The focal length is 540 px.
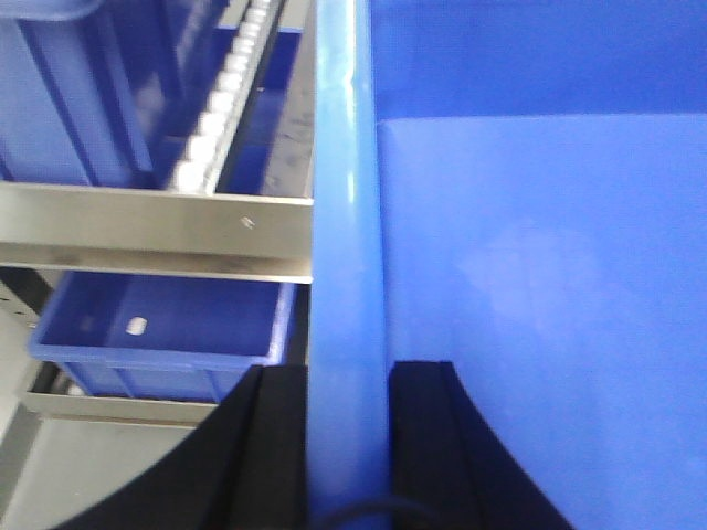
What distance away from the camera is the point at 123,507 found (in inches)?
2.65

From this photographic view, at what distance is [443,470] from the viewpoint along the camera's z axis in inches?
3.09

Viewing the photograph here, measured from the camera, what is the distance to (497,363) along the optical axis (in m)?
0.267

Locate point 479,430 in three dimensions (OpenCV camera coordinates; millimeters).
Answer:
(22, 30, 87)

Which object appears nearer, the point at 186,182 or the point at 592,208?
the point at 592,208

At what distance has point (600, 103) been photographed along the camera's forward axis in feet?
1.030

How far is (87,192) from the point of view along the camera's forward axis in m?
0.421

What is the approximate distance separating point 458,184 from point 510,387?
0.111 m

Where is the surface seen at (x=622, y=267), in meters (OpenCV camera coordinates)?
(0.147, 0.014, 0.287)

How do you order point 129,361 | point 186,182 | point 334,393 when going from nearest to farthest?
point 334,393 → point 186,182 → point 129,361

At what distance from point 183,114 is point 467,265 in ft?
1.115

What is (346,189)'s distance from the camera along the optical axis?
4.86 inches

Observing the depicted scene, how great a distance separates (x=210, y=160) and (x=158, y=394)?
56.7 cm

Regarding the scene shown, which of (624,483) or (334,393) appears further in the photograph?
(624,483)

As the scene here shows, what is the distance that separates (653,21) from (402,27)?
0.126 m

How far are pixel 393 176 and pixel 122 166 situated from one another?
0.226 metres

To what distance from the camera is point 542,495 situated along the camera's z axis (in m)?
0.073

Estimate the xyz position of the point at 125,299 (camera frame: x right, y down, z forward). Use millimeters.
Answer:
(-367, 100, 932)

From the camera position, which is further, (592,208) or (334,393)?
(592,208)

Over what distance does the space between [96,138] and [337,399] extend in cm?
36.2

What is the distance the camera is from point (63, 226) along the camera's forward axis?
0.457m

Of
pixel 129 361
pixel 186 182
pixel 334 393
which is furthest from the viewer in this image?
pixel 129 361

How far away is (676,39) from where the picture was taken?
11.25 inches
